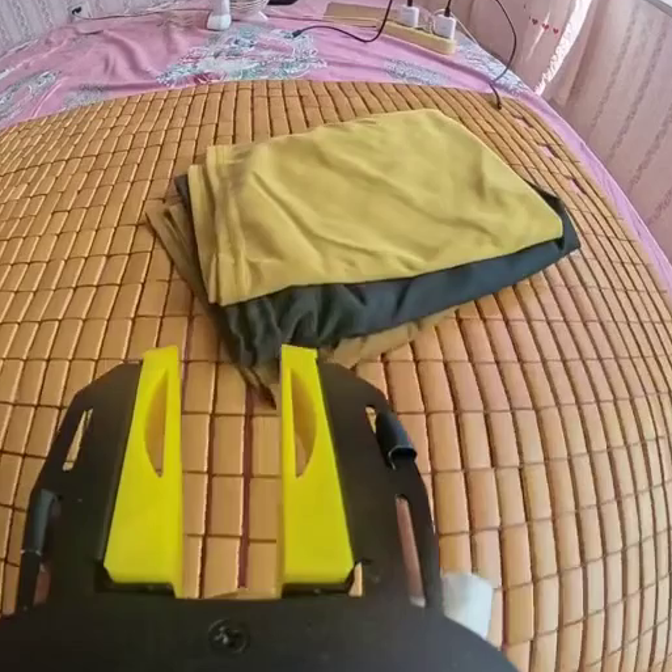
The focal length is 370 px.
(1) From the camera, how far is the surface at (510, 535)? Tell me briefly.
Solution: Around 21.8 cm.
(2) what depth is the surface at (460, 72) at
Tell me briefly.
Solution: 62.0 cm from the camera.
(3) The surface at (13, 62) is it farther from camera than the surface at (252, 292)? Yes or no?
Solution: Yes.
